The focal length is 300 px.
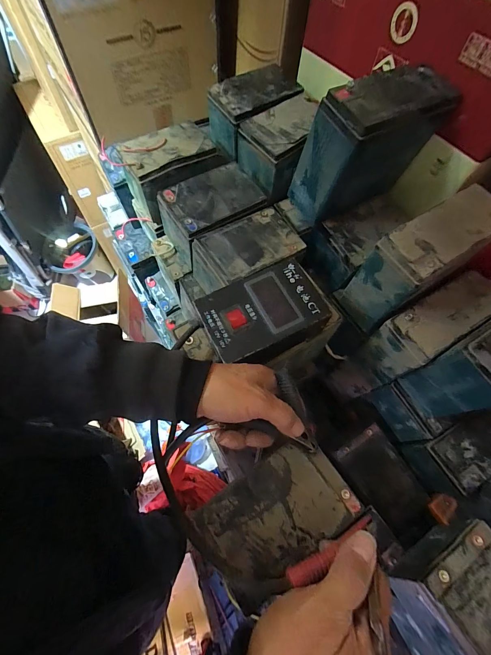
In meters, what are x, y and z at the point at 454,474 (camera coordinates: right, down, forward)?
(0.297, 0.208, 0.425)

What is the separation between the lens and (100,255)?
1.464 meters

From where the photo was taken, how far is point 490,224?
1.226ft

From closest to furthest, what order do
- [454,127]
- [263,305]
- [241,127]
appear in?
[263,305] → [454,127] → [241,127]

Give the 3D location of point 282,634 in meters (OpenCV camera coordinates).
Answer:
(0.023, 0.195, 0.190)

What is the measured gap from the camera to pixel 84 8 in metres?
0.519

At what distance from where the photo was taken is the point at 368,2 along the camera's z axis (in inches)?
17.45

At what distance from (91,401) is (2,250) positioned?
124.7 cm

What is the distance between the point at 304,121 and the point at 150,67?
40.5 cm

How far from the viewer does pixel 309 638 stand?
186 mm

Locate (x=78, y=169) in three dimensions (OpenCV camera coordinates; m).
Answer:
(-0.589, -0.558, 1.058)

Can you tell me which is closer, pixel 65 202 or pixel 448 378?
pixel 448 378

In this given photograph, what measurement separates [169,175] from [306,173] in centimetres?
22.5

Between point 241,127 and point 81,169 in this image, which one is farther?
point 81,169

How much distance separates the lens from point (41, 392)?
0.253 meters

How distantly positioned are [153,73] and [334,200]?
20.74 inches

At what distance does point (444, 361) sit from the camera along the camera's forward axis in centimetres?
37.6

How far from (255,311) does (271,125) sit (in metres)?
0.341

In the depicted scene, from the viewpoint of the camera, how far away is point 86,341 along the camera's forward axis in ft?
0.866

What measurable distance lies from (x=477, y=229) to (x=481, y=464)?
1.065 ft

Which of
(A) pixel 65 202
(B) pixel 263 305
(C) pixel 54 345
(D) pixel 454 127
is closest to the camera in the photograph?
(C) pixel 54 345

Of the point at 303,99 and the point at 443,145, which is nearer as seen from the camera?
the point at 443,145

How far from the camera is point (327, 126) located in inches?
14.56
